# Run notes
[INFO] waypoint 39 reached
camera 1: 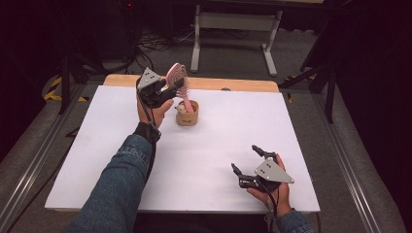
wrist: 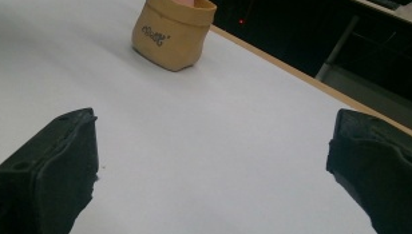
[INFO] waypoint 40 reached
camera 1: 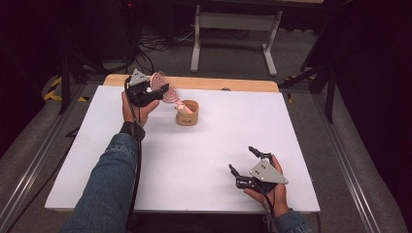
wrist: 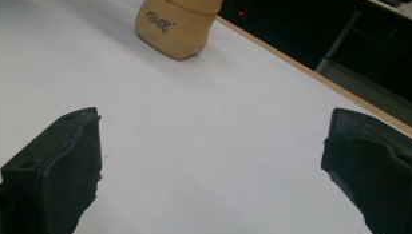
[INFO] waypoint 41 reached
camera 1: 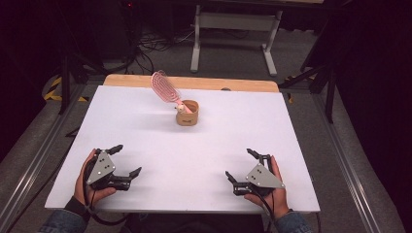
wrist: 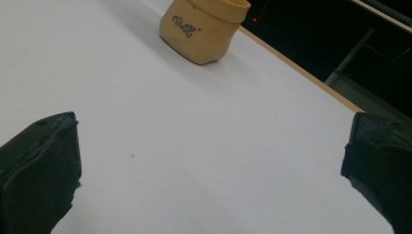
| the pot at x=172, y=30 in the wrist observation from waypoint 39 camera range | 304 millimetres |
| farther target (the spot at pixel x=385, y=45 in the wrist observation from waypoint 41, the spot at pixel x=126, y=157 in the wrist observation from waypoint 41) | The spot at pixel x=385, y=45 in the wrist observation from waypoint 41 |
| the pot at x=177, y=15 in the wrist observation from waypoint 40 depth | 291 millimetres |
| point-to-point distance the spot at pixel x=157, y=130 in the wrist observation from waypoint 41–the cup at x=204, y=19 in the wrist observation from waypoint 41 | 142 millimetres |
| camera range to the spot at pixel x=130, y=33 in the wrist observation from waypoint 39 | 382 millimetres |
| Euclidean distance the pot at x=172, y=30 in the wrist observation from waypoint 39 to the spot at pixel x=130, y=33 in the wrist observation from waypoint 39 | 104 millimetres |
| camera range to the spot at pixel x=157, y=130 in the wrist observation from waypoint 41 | 219 millimetres |
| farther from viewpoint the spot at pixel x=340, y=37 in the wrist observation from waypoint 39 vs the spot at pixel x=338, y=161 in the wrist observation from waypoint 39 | The spot at pixel x=340, y=37 in the wrist observation from waypoint 39 |
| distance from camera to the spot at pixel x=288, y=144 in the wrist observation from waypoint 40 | 269 millimetres |
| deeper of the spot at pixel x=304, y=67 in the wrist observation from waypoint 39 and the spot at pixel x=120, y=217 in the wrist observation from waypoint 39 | The spot at pixel x=304, y=67 in the wrist observation from waypoint 39 |
